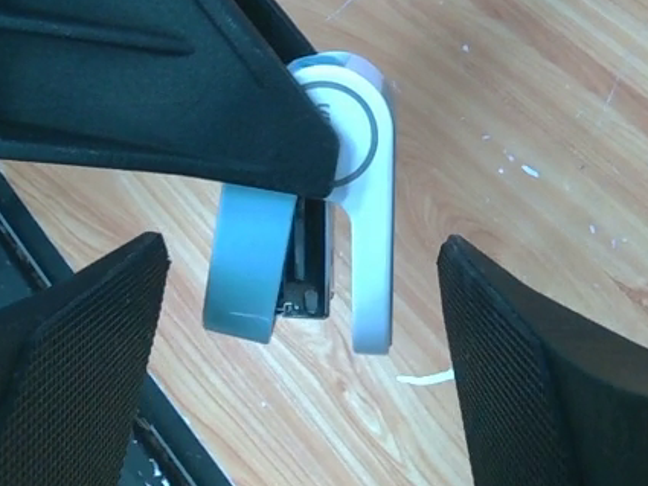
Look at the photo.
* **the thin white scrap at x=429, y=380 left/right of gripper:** Right
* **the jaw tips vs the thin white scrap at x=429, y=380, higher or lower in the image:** Higher
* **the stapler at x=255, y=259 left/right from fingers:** 0.9 centimeters left
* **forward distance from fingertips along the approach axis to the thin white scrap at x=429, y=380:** 3.9 centimeters
